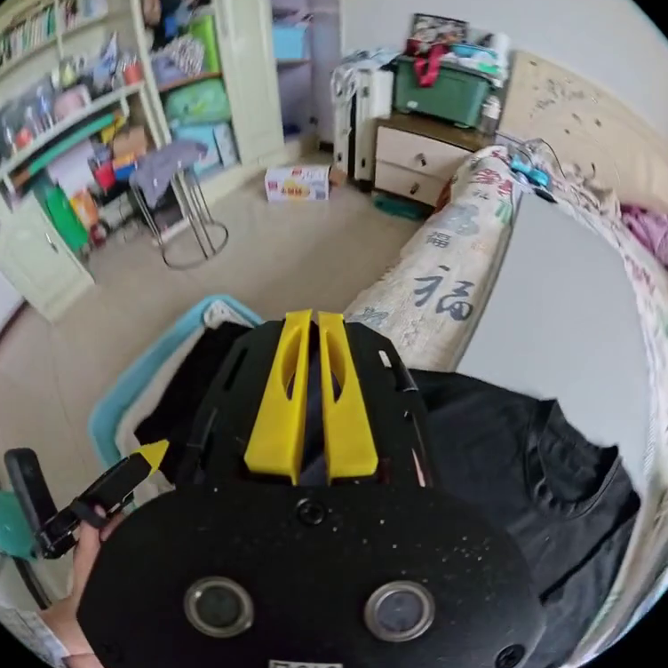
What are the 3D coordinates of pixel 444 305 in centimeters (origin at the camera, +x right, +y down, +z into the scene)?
(17.2, -4.3, 36.6)

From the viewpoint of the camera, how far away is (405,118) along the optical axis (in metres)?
0.968

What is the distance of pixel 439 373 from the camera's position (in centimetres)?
29.2

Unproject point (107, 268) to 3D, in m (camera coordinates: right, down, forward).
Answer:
(-1.361, -0.378, 1.082)

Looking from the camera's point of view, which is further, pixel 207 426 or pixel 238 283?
pixel 238 283

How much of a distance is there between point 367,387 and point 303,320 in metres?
0.045

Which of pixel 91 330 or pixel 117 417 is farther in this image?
pixel 91 330

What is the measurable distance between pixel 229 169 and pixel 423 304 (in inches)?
65.04

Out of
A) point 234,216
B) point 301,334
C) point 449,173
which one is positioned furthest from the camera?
point 234,216

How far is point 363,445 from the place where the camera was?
0.216 ft

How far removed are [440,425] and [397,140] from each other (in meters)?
1.248

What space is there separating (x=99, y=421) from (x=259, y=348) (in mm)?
664

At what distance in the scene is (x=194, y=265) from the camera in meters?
1.077

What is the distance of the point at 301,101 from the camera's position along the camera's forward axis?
59.56 inches

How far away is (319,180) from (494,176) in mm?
917

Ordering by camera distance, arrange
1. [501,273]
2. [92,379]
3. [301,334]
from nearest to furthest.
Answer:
[301,334] → [501,273] → [92,379]

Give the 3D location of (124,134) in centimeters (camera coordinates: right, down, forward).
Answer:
(-109.0, -104.7, 75.0)

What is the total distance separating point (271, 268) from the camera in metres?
1.055

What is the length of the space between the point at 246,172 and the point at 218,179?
233mm

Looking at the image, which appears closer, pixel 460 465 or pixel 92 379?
pixel 460 465

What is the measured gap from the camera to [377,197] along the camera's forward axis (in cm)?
127.5

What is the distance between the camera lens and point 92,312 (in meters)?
0.920

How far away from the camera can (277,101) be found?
4.061 ft
